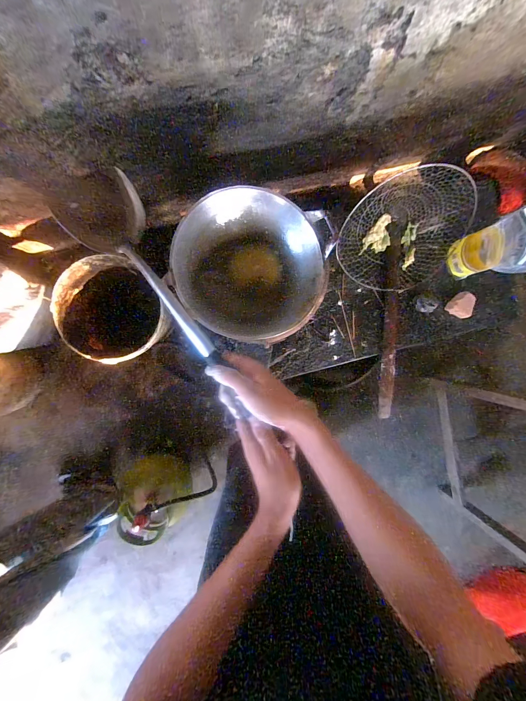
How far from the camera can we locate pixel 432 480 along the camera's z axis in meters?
1.527

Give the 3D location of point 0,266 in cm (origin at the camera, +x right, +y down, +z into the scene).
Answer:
(-77.1, -24.8, 89.2)

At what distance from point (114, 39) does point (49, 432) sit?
1457 mm

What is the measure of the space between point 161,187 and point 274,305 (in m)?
0.492

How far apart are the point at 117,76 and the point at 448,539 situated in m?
2.236

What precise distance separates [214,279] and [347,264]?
38.7 centimetres

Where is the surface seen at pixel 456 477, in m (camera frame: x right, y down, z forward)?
(0.921, 0.604, 1.444)

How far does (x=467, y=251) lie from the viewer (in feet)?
2.630

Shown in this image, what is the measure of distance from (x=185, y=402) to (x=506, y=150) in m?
1.901

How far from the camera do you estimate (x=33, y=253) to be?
1166 millimetres

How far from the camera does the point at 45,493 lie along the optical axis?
54.14 inches

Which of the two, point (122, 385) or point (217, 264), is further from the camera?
point (122, 385)

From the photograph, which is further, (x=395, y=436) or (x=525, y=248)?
(x=395, y=436)

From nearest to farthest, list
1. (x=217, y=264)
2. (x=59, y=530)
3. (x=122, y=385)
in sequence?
(x=217, y=264) → (x=59, y=530) → (x=122, y=385)

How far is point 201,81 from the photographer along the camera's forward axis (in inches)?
24.24

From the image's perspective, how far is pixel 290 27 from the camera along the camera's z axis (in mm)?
559

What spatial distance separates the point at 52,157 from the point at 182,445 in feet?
3.556

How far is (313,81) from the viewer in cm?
71.0

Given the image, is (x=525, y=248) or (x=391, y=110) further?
(x=391, y=110)

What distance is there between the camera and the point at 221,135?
30.18 inches

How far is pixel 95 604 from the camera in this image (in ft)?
4.866

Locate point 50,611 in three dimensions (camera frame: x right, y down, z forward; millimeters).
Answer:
(-957, 1173, 1365)

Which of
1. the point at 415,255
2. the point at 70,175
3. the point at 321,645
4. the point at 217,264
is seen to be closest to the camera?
the point at 321,645
